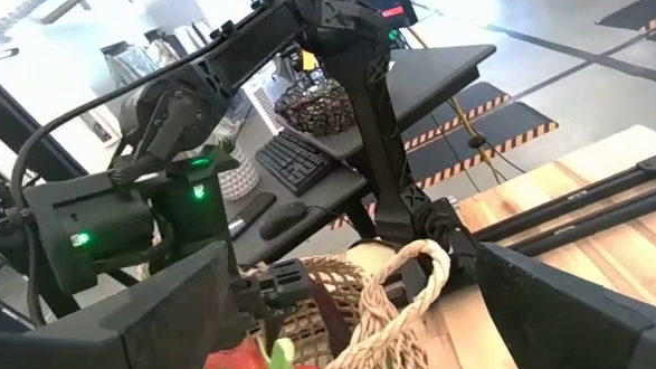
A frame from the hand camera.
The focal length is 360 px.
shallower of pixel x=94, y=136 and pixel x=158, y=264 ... Pixel x=158, y=264
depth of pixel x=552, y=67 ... 103.5in
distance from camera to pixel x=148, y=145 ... 10.0in
